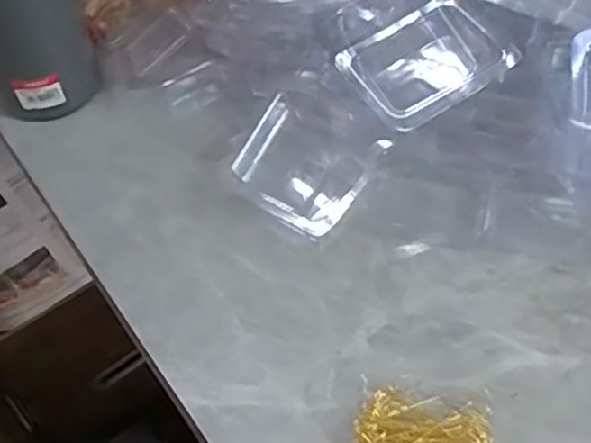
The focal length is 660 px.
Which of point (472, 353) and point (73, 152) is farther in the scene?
point (73, 152)

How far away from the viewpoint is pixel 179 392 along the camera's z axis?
38.1 centimetres

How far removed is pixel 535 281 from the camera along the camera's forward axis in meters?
0.421

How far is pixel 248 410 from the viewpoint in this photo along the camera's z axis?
1.225 feet

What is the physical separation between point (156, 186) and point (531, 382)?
0.287 meters

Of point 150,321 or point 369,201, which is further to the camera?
point 369,201

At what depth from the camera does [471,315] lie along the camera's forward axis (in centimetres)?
40.6

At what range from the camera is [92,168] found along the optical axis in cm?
49.8

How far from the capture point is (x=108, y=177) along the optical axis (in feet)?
1.604

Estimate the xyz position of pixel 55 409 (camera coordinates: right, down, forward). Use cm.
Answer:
(-36.6, 28.6, 97.6)

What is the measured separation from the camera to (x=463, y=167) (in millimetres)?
471

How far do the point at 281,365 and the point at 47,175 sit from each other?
24.4 cm

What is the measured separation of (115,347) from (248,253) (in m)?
0.595

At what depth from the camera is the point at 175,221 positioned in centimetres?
46.6

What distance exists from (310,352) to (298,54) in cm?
23.6

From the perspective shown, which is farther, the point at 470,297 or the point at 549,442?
the point at 470,297

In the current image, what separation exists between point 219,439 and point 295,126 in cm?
23.9

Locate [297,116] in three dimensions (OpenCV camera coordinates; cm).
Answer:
(0.2, -7.5, 49.9)

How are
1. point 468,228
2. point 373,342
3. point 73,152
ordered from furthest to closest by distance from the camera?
point 73,152 → point 468,228 → point 373,342

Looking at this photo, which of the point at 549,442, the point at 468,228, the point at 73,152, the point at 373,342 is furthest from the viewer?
the point at 73,152

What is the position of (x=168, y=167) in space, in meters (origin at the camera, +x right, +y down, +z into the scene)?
(-0.093, -0.038, 0.492)

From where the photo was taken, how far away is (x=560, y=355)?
38.6 centimetres

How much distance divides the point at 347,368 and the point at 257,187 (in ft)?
0.503
